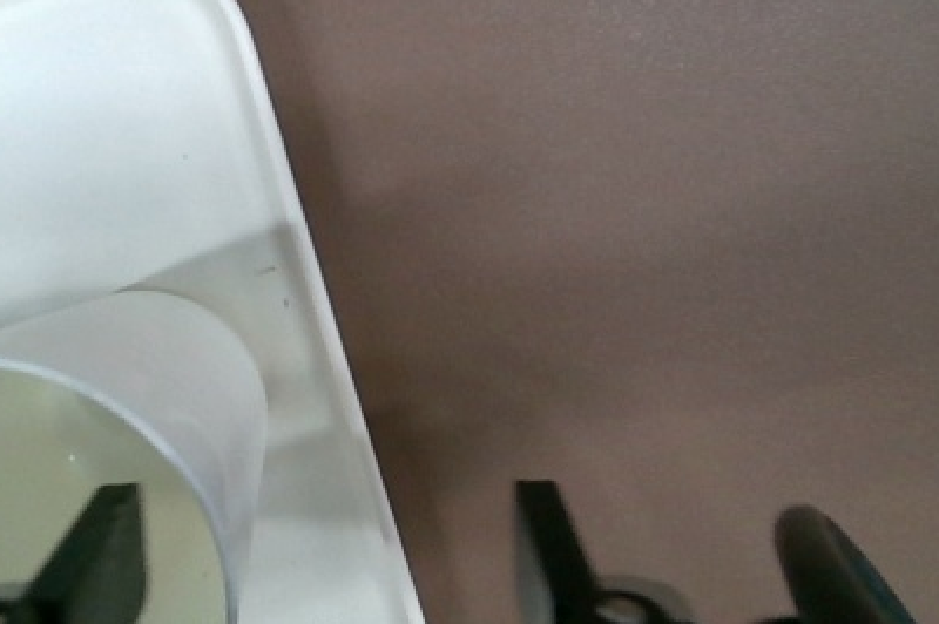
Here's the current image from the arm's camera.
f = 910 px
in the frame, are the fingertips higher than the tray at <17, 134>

No.

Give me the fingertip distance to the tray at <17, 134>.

My estimate: 11.4 cm.

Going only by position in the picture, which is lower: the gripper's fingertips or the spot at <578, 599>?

In the picture, the spot at <578, 599> appears lower than the gripper's fingertips.

